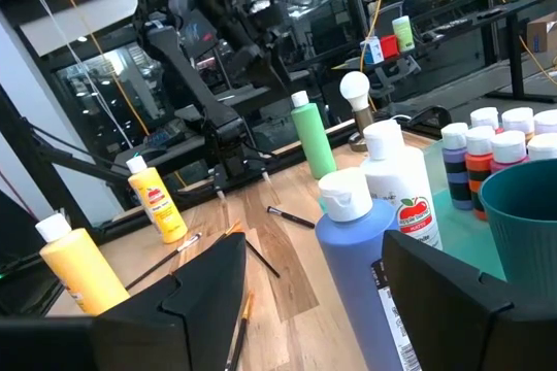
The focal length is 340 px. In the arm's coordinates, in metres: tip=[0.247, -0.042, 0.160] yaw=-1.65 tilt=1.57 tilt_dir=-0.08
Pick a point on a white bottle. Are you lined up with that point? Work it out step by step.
White bottle: pixel (397, 196)
Going straight down, the gripper lands: below the image
Offset right in the image: about 0.053 m
Offset up in the image: about 0.134 m
Image right, in the arm's axes = (cos(yaw), sin(yaw)) = (cos(-1.65), sin(-1.65)) = (-0.079, -0.997)
Image up, in the arm's axes = (-sin(yaw), cos(yaw)) = (0.997, -0.079)
Move = offset right * image right + offset up * image up = 0.053 * (-0.079, -0.997) + 0.134 * (0.997, -0.079) = (0.129, -0.063) m
Goal = tip + move = (0.247, -0.042) + (0.129, -0.063) = (0.376, -0.105) m
Length of the move = sqrt(0.129^2 + (-0.063)^2) = 0.144 m
Lined up (within 0.02 m)? 0.144 >= 0.02, so no
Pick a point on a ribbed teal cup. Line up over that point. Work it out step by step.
Ribbed teal cup: pixel (550, 232)
Going straight down, the gripper lands: below the image
Offset right in the image: about 0.118 m
Offset up in the image: about 0.073 m
Image right, in the arm's axes = (cos(yaw), sin(yaw)) = (cos(-1.65), sin(-1.65)) = (-0.079, -0.997)
Image up, in the arm's axes = (-sin(yaw), cos(yaw)) = (0.997, -0.079)
Move = offset right * image right + offset up * image up = 0.118 * (-0.079, -0.997) + 0.073 * (0.997, -0.079) = (0.063, -0.123) m
Goal = tip + move = (0.247, -0.042) + (0.063, -0.123) = (0.310, -0.165) m
Length of the move = sqrt(0.063^2 + (-0.123)^2) = 0.138 m
Lined up before the move (within 0.02 m)? 0.138 >= 0.02, so no
